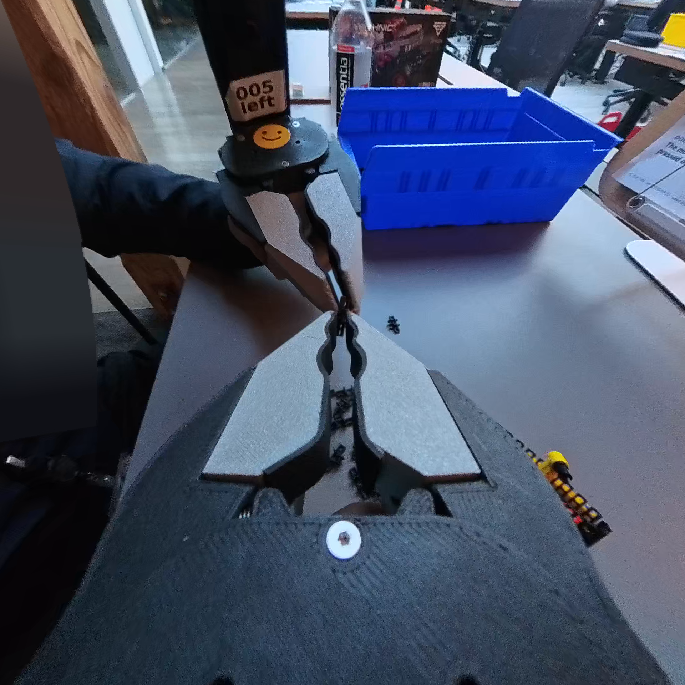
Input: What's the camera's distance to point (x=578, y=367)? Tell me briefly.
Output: 0.259 m or so.
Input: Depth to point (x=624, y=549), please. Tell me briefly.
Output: The depth is 0.178 m.
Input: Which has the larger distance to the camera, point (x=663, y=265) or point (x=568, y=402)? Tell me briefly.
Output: It's point (x=663, y=265).
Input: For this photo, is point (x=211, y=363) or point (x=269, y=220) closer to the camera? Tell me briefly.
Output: Point (x=269, y=220) is closest.
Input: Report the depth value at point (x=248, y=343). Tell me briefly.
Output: Maybe 0.268 m.
